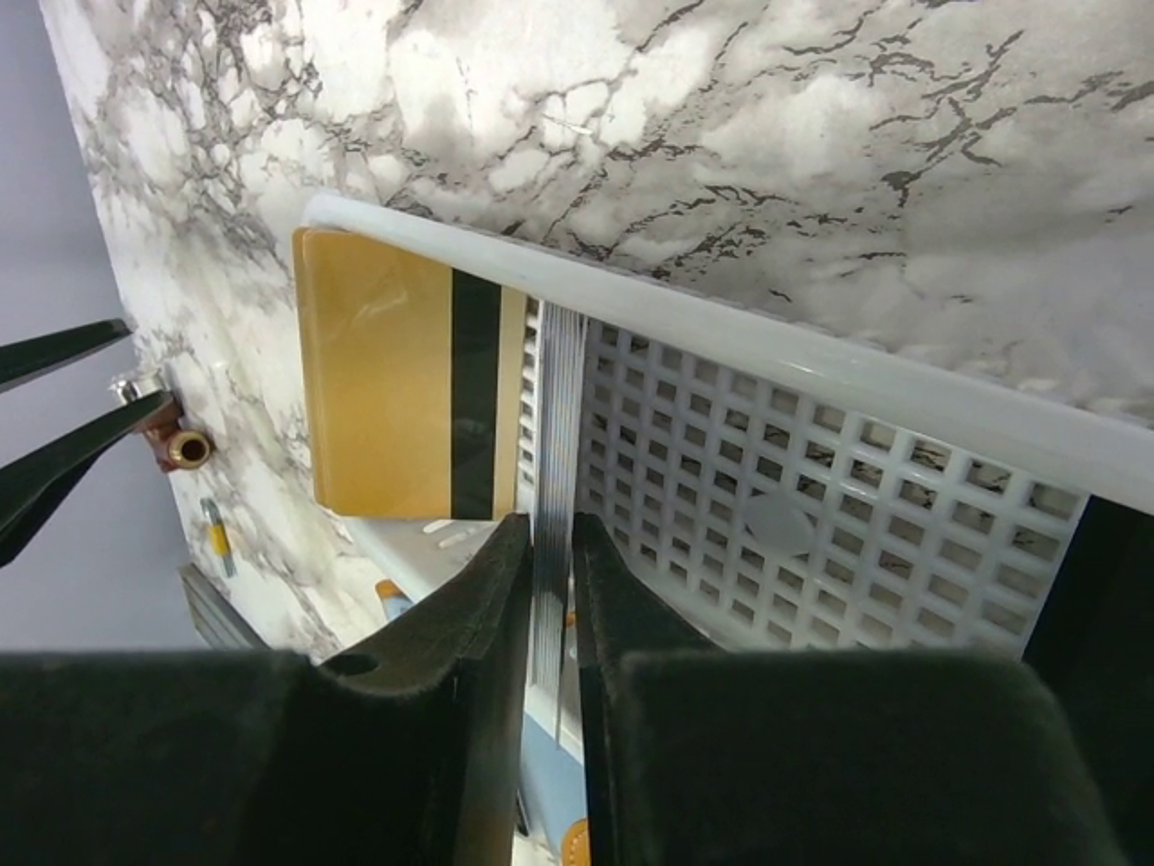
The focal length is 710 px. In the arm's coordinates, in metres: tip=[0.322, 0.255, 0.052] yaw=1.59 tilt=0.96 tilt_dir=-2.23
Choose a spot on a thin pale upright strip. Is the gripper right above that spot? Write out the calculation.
Thin pale upright strip: pixel (554, 415)
Going straight down, the gripper lands at: (657, 488)
Gap right in the image ≈ 0.009 m (as if seen from straight overhead; perspective puts the point's pixel left of the landing spot)
Gap up in the image ≈ 0.028 m
Image right, in the arm's axes = (cos(yaw), sin(yaw)) = (cos(1.59), sin(1.59)) = (-0.019, 1.000)
Image up, in the arm's axes = (-sin(yaw), cos(yaw)) = (-1.000, -0.019)
Move = gap right * image right + gap up * image up = 0.009 * (-0.019, 1.000) + 0.028 * (-1.000, -0.019) = (-0.028, 0.008) m
New position = tip + move = (0.322, 0.255) + (-0.028, 0.008) = (0.294, 0.263) m
Length of the move = sqrt((-0.028)^2 + 0.008^2) = 0.029 m
Lined up (within 0.02 m)? 0.029 >= 0.02, so no
